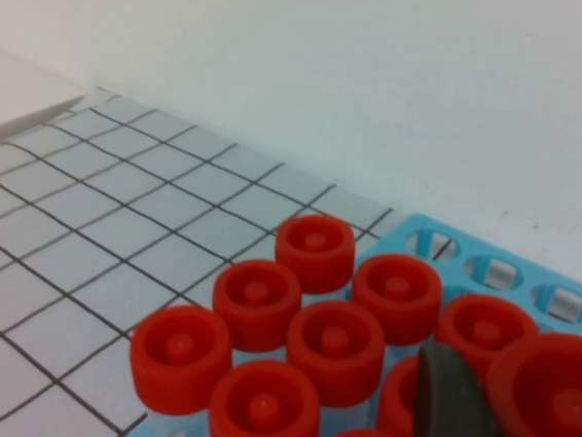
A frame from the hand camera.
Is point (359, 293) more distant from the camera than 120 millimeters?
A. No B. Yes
B
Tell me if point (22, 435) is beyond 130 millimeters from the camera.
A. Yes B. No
A
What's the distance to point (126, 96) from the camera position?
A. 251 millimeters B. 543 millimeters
B
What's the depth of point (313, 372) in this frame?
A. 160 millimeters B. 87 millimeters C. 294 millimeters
A
